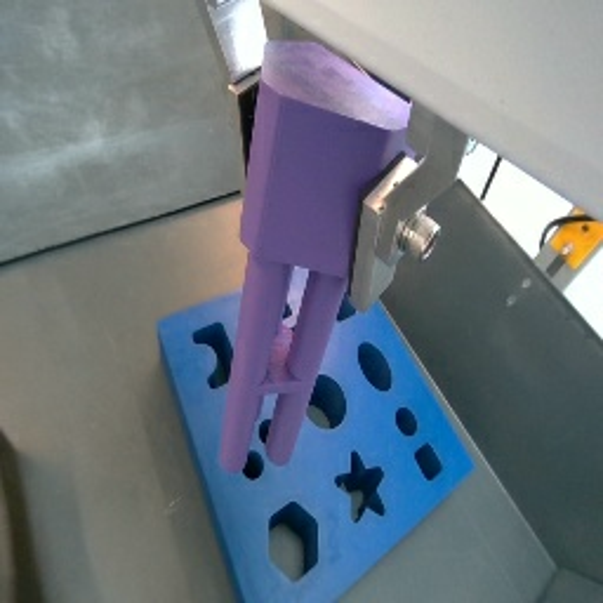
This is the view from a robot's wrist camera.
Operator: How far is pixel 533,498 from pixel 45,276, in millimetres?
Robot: 554 mm
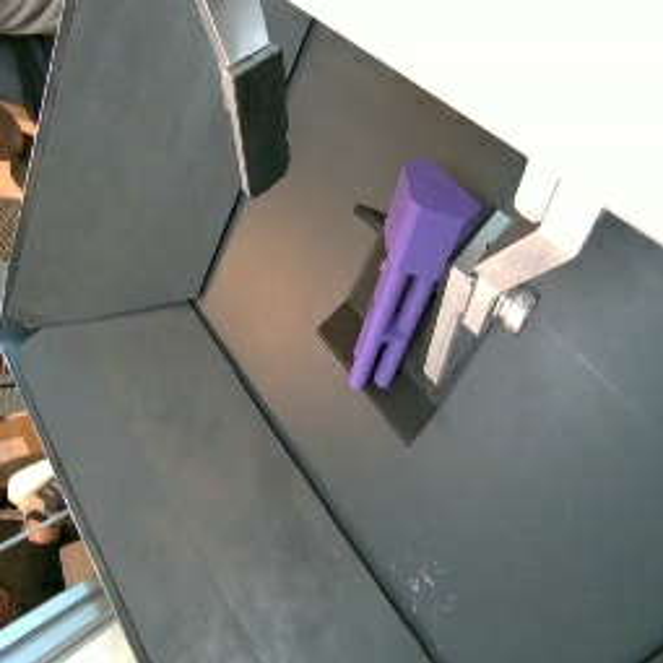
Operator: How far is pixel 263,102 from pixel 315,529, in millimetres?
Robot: 360 mm
